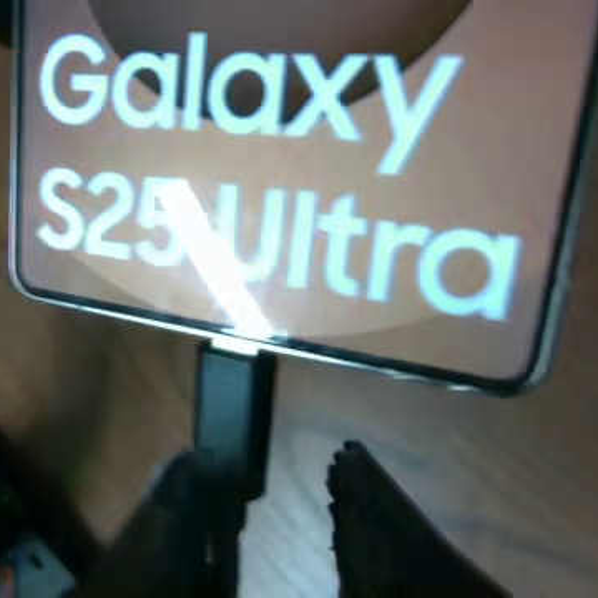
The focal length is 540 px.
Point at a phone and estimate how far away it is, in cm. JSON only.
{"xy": [299, 160], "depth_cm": 7.0}
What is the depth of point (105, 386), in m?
0.417
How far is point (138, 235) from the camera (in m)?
0.077
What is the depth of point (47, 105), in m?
0.080
